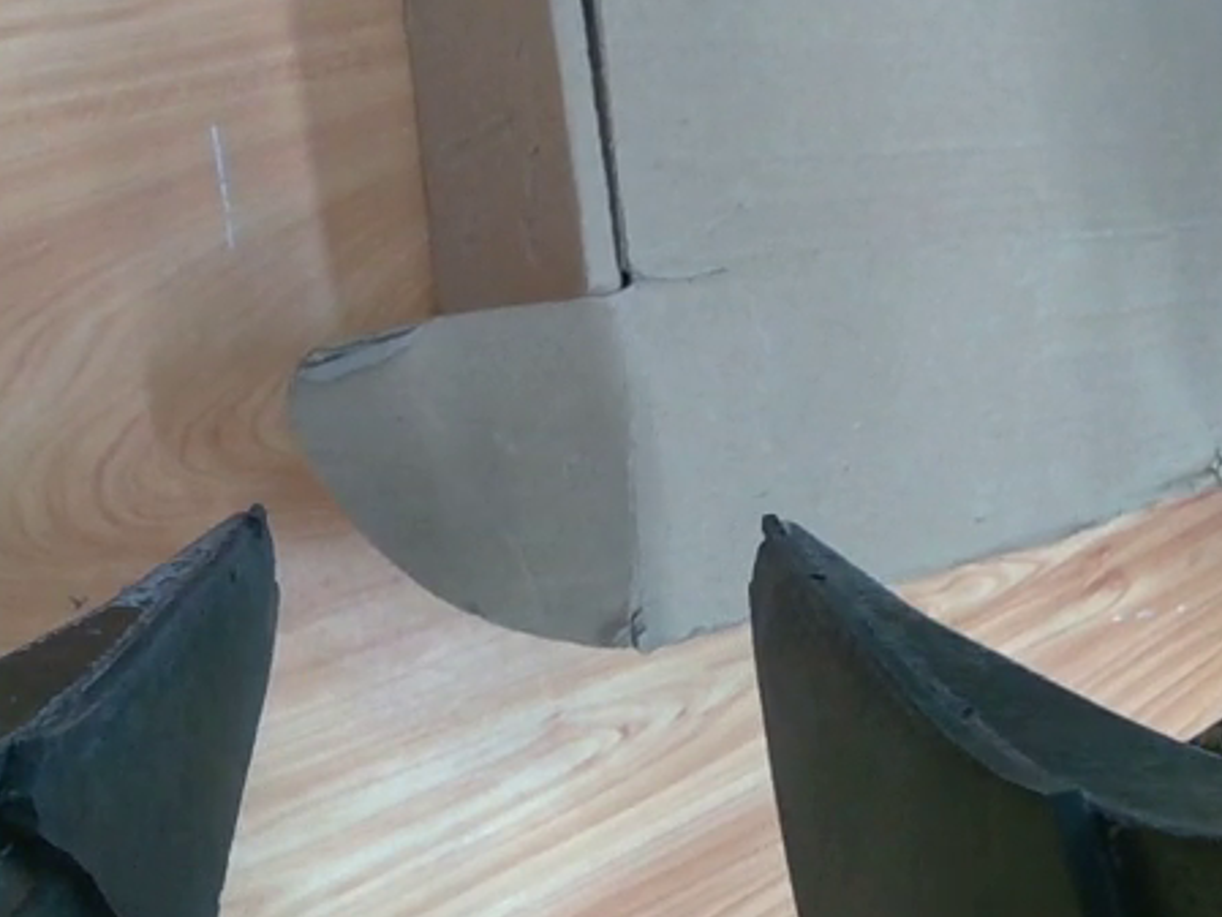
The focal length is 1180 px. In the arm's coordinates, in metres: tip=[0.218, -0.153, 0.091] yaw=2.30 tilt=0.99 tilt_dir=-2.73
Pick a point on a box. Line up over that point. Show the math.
Box: pixel (964, 213)
Where the gripper would land: (420, 518)
Offset right in the picture: about 0.100 m
Offset up in the picture: about 0.054 m
Picture right, in the arm's axes = (cos(yaw), sin(yaw)) = (cos(2.30), sin(2.30)) = (-0.666, 0.746)
Picture up, in the arm's axes = (-sin(yaw), cos(yaw)) = (-0.746, -0.666)
Move = offset right * picture right + offset up * picture up = 0.100 * (-0.666, 0.746) + 0.054 * (-0.746, -0.666) = (-0.107, 0.039) m
New position = tip + move = (0.218, -0.153) + (-0.107, 0.039) = (0.111, -0.114) m
Distance to move = sqrt((-0.107)^2 + 0.039^2) = 0.114 m
Lined up to begin with (within 0.02 m)? 0.114 >= 0.02, so no
